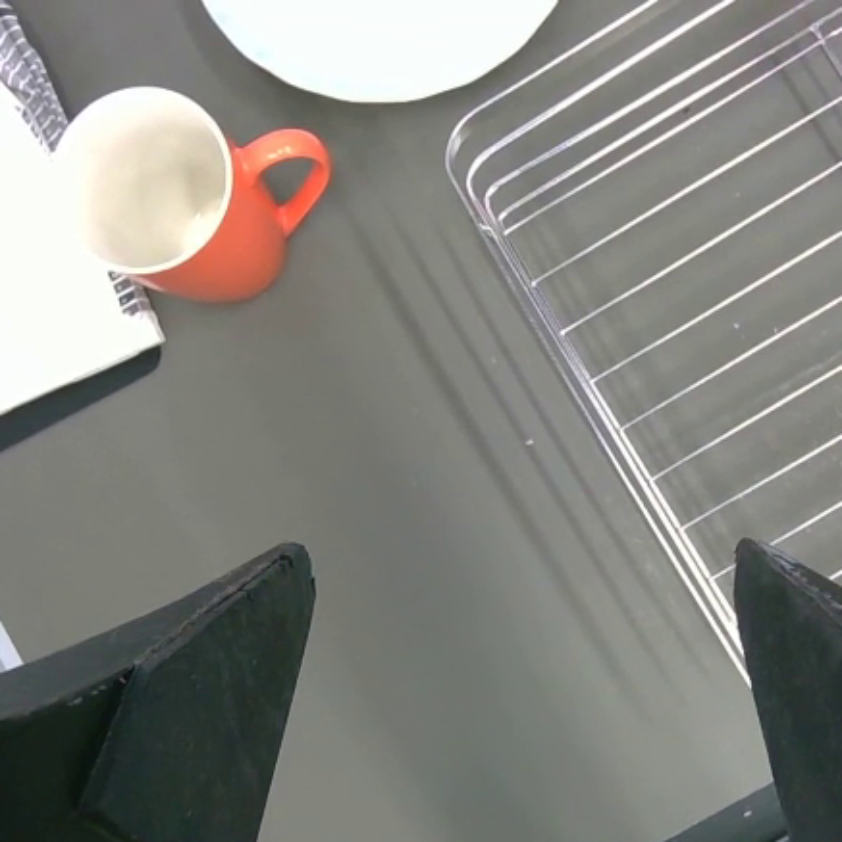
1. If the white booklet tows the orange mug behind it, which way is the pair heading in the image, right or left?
Left
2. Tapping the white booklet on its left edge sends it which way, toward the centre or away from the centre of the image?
Toward the centre
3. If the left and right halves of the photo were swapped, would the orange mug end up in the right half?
Yes
